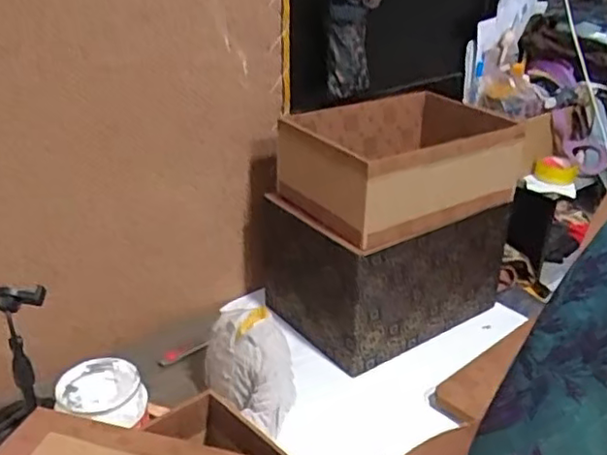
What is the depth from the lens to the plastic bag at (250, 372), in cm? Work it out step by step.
Opposite edges: (258, 306), (273, 439)
Actual span across the line of sight: about 20.3 cm
Apparent span = sqrt((273 - 258)^2 + (439 - 306)^2) = 134 px
Focal length: about 630 px
Distance from the camera = focal length * actual span / apparent span = 630 * 20.3 / 134 = 95.4 cm
